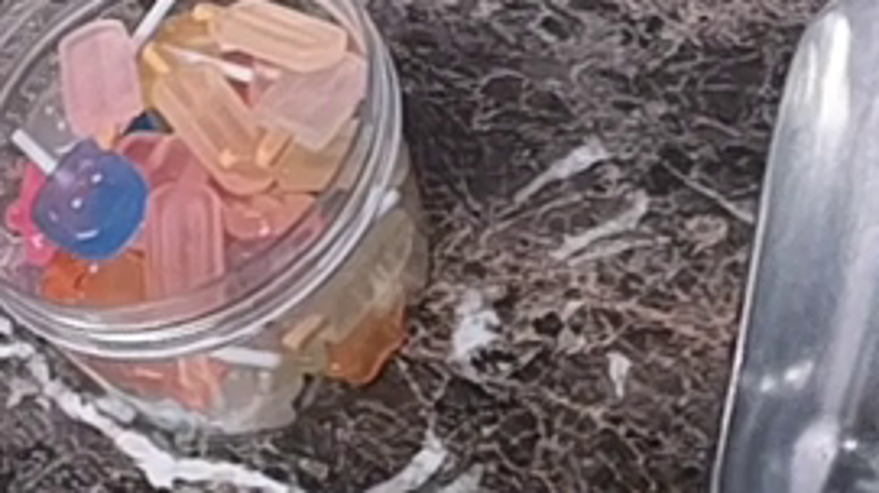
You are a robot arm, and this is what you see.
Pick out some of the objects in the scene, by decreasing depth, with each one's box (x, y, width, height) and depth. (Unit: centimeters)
- orange gummy candy: [324, 302, 81, 84]; 20.9 cm
- blue lollipop: [13, 130, 136, 133]; 18.3 cm
- orange gummy candy: [42, 253, 104, 55]; 17.3 cm

